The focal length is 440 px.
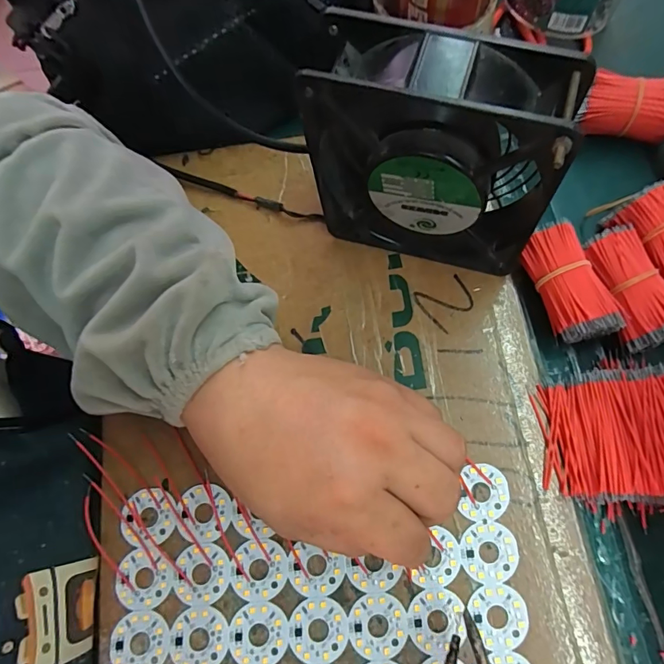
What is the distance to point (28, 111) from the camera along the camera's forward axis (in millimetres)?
243

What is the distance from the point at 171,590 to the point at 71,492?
2.91 inches

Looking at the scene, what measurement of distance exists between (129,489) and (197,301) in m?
0.128

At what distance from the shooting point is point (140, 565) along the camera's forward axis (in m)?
0.241

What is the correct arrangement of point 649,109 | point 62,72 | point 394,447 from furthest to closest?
point 62,72
point 649,109
point 394,447

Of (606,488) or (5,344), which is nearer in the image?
(606,488)

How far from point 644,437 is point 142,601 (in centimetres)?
27.7

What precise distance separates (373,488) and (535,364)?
0.467ft

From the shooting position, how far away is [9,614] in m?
0.196

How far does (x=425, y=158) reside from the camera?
0.203 m

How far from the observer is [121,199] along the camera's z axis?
0.233 metres

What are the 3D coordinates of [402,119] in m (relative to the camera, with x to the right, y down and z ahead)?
(0.034, -0.097, 0.206)

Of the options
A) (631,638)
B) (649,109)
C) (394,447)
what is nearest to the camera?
(394,447)

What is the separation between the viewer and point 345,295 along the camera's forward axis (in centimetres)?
28.2

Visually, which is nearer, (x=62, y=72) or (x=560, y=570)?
(x=560, y=570)

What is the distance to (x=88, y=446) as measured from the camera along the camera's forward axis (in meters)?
0.256

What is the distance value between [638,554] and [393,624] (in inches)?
5.33

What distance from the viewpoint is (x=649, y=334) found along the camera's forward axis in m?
0.226

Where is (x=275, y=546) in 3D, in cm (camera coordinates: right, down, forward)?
(-2.9, 11.7, 23.5)

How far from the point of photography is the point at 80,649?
0.216 m

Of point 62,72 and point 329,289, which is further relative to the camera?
point 62,72

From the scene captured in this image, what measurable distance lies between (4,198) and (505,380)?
27.1 cm

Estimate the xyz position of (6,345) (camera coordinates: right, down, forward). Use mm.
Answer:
(-229, 12, 343)
